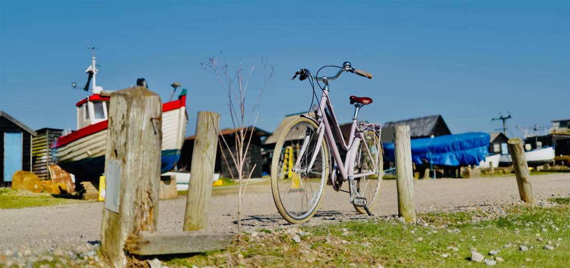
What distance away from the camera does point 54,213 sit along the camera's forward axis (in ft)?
34.6

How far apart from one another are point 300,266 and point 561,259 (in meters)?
2.69

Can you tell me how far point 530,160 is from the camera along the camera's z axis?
34.9 meters

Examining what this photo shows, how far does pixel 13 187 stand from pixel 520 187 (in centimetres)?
1836

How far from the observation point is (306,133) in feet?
19.6

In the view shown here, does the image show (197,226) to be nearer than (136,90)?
No

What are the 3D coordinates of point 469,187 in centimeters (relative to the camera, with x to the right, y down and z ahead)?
(608, 176, 1547)

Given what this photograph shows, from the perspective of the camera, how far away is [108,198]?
369 cm

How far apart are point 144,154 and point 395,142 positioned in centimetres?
403

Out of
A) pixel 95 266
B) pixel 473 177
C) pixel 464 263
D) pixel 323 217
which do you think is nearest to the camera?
pixel 95 266

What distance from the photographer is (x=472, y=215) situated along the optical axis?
7.30 metres

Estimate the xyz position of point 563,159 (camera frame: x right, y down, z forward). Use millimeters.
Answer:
(19131, 1721, 32188)

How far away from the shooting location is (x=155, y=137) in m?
3.73

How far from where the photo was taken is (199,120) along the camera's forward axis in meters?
4.53

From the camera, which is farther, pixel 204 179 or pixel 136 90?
pixel 204 179

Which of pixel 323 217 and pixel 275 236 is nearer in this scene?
pixel 275 236

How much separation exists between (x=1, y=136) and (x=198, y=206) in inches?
961

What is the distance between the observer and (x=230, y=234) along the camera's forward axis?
404 centimetres

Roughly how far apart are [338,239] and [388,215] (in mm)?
2586

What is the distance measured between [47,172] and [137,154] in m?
24.2

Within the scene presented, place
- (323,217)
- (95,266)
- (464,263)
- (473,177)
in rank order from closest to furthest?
(95,266) < (464,263) < (323,217) < (473,177)

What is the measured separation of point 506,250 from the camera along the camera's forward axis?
16.2 feet

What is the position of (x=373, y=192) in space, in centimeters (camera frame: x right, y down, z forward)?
(152, 101, 809)
